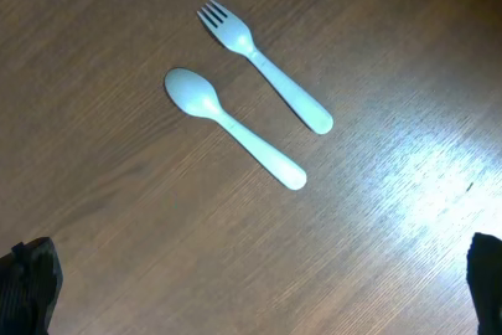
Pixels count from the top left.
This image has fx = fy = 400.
How far is the fingertip position from the white spoon at (x=191, y=91) (inches)?
Answer:
10.6 inches
how far from the fork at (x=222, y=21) are the gripper tips right now
Use inches.
Answer:
11.2 inches
